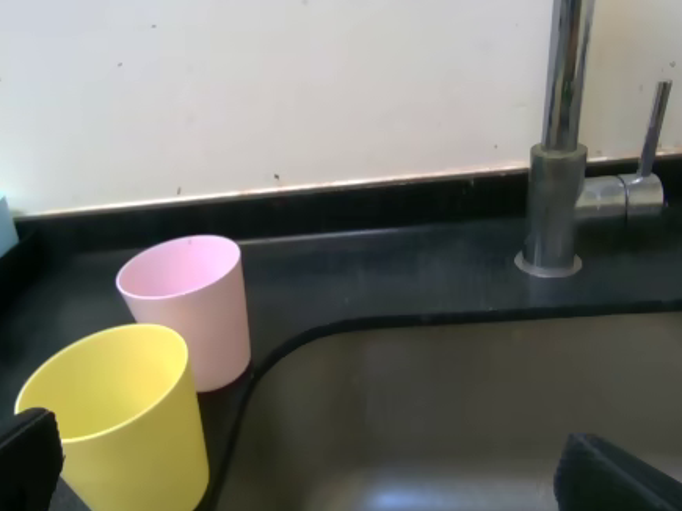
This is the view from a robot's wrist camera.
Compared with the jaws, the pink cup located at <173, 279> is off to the left.
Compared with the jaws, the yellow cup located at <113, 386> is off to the left.
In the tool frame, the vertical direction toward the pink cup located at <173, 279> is down.
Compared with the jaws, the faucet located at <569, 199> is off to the right.
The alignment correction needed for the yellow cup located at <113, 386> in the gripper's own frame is 105 millimeters to the left and 106 millimeters down.
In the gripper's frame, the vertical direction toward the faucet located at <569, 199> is down.
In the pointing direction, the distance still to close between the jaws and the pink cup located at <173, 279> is 229 millimeters.
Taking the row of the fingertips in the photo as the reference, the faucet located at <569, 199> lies above it.
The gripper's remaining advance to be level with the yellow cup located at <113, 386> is 136 millimeters.
